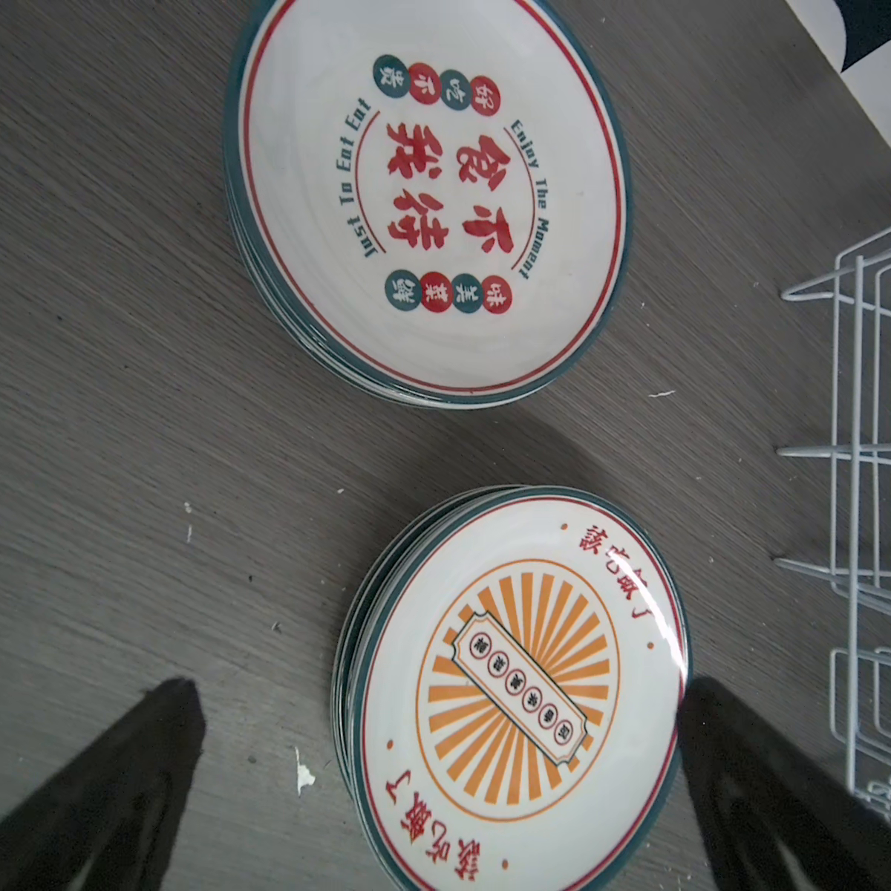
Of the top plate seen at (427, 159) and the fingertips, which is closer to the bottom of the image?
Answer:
the fingertips
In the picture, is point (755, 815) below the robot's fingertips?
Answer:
yes
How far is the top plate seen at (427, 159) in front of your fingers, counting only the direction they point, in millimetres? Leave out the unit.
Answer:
202
